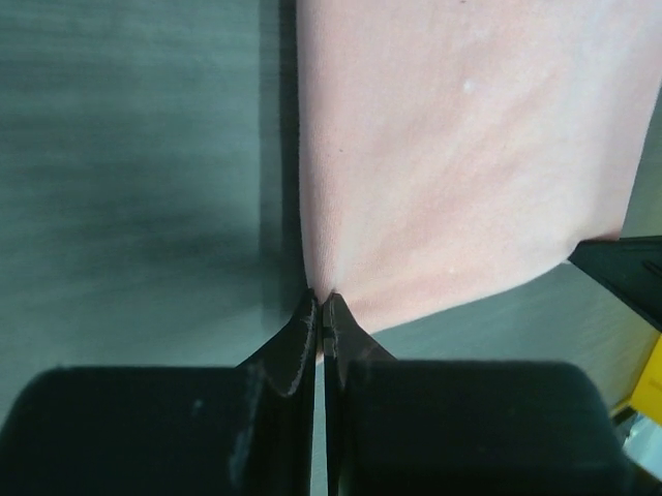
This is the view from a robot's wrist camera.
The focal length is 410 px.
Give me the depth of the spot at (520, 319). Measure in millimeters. Roughly 260 millimeters.
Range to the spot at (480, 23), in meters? Roughly 0.148 meters.
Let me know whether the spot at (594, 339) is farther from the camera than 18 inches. No.
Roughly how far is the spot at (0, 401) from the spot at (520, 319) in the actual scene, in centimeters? Roughly 26.0 centimeters.
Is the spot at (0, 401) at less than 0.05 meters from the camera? No.
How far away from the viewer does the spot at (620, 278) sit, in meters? Roughly 0.225 meters.
